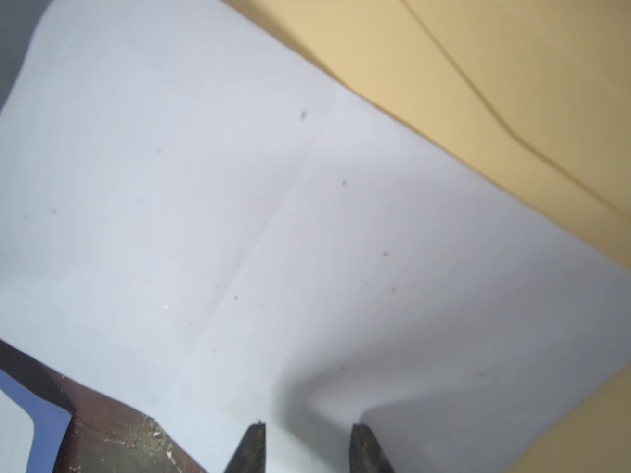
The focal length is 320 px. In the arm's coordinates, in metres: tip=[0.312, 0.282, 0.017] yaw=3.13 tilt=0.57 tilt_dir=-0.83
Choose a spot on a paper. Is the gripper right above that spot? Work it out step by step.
Paper: at (204, 214)
Spot straight below the gripper: (317, 425)
Gap right in the picture ≈ -0.037 m
Gap up in the picture ≈ 0.062 m
Picture right, in the arm's axes = (cos(yaw), sin(yaw)) = (cos(3.13), sin(3.13)) = (-1.000, 0.012)
Picture up, in the arm's axes = (-sin(yaw), cos(yaw)) = (-0.012, -1.000)
Move = gap right × picture right + gap up × picture up = -0.037 × (-1.000, 0.012) + 0.062 × (-0.012, -1.000) = (0.036, -0.062) m
New position = tip + move = (0.312, 0.282) + (0.036, -0.062) = (0.348, 0.220) m
Distance to move = √(0.036² + (-0.062)²) = 0.072 m
Lined up (within 0.02 m)? 0.072 ≥ 0.02, so no
